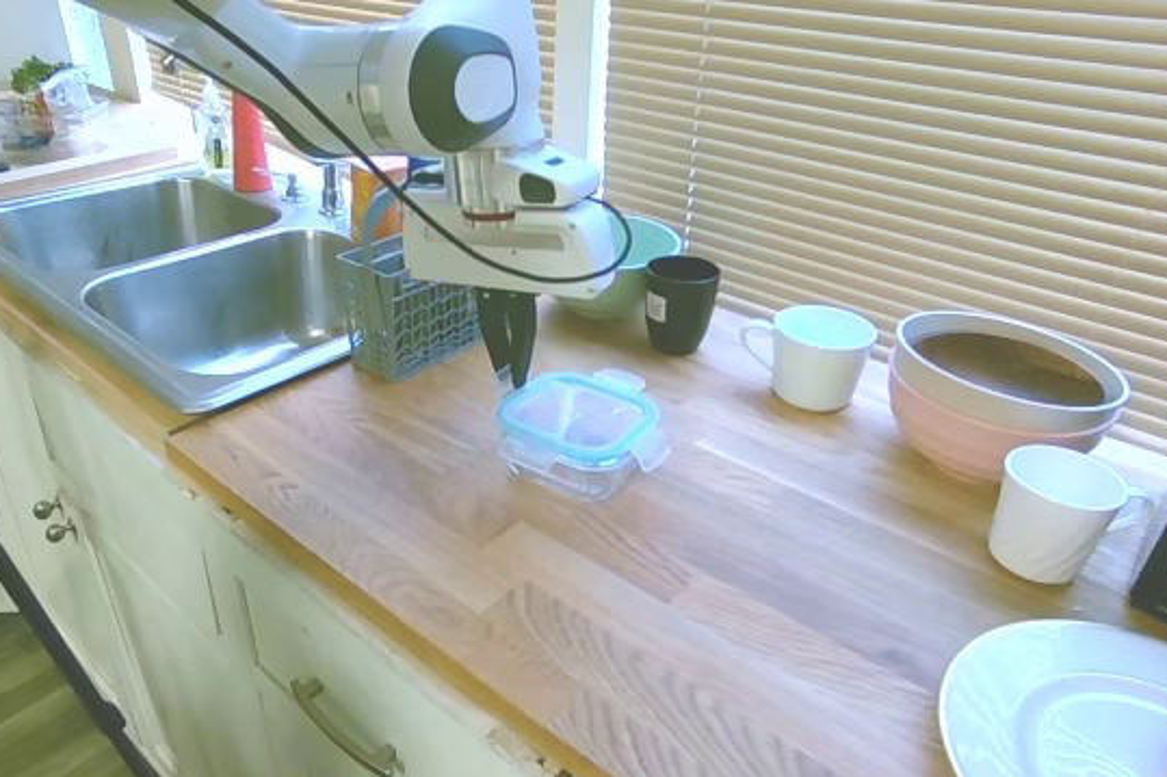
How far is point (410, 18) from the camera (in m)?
0.580
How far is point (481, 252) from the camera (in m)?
0.727
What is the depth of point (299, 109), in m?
0.613
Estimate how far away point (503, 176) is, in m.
0.661
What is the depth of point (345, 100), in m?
0.590
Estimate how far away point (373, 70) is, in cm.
57.0
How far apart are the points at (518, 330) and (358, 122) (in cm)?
23.6
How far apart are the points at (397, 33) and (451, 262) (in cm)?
22.5
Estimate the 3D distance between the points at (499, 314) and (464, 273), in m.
0.048
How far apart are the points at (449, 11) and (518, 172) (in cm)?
12.8
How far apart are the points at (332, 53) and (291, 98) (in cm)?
4.5
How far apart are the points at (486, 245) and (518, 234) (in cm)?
3.4
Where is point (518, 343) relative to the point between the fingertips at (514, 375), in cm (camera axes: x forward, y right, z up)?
-3.3, 0.4, 2.9
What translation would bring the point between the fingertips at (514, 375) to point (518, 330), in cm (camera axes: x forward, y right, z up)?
-3.8, 0.4, 4.0
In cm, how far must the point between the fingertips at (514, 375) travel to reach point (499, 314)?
6.5
